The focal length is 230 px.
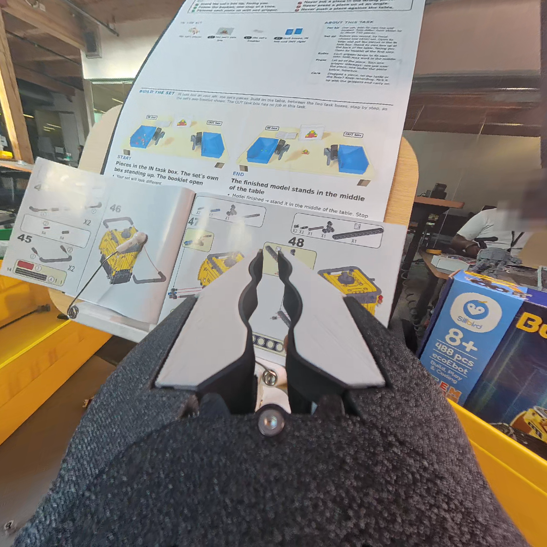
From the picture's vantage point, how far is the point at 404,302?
7.487ft

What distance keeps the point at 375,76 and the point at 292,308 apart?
0.237 m

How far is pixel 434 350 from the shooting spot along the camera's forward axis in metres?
0.300

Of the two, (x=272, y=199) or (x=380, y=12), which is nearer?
(x=272, y=199)

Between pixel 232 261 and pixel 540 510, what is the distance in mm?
351

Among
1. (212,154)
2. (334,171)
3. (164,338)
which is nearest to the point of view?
(164,338)

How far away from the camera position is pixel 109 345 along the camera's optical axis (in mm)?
401

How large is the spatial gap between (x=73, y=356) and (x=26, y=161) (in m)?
5.914

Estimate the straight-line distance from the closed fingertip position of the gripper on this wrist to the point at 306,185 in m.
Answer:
0.083

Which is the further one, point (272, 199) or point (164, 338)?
point (272, 199)

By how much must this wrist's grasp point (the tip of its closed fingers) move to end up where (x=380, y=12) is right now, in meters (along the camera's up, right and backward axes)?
(0.253, 0.110, -0.083)

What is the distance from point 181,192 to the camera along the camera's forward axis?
0.707ft

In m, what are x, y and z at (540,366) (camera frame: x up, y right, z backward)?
(-0.093, 0.266, -0.229)

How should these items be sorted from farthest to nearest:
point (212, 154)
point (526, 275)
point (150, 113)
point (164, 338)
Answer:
point (526, 275) > point (150, 113) > point (212, 154) > point (164, 338)

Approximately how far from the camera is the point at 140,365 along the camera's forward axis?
6.8 cm

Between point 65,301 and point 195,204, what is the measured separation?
0.172 metres

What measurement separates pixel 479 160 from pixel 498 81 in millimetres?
792

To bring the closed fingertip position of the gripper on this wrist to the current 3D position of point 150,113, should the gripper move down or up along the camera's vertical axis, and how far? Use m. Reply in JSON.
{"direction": "up", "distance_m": 0.154}

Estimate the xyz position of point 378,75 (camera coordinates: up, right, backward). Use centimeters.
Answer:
(18.1, 9.6, -20.9)

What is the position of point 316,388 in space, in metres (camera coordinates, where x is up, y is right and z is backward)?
(-0.035, 0.013, -0.069)

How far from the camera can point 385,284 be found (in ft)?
0.561

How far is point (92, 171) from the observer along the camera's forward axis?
0.809 feet

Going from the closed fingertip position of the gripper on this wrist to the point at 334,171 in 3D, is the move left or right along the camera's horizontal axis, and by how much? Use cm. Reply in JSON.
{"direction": "right", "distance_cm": 5.2}

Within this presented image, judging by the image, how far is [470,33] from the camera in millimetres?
2435

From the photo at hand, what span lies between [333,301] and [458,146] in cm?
393.9

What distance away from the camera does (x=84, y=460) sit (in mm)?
49

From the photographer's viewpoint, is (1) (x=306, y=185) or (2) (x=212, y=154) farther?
(2) (x=212, y=154)
